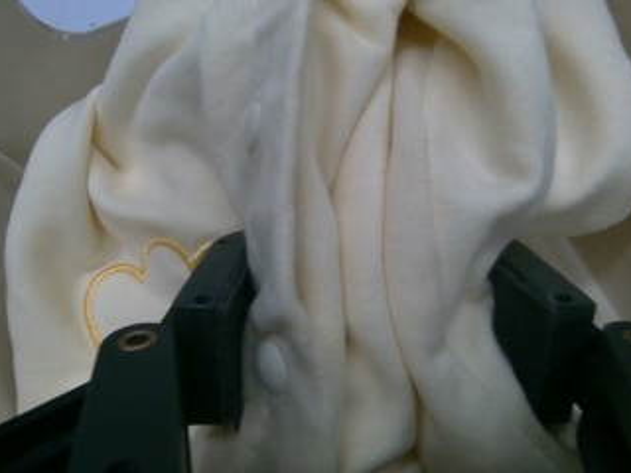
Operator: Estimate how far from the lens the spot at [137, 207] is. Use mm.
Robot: 105
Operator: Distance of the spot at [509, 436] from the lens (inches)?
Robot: 2.9
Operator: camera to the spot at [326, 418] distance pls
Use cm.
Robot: 7.6
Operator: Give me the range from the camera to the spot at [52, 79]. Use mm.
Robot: 141
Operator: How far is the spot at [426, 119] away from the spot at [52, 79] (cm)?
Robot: 12.8
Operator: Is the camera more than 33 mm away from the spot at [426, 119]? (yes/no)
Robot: yes
